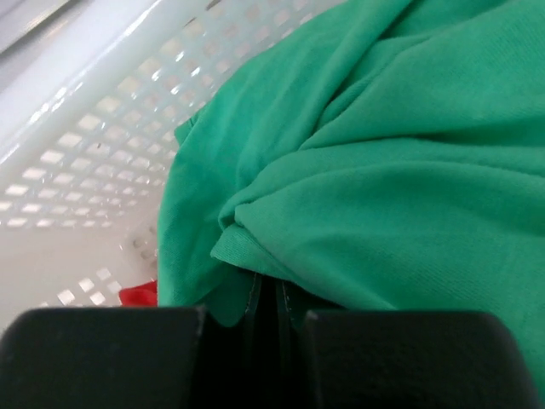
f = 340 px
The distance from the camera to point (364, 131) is 11.4 centimetres.
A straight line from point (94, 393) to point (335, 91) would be 12.2 centimetres long.
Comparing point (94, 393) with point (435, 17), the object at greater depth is point (435, 17).
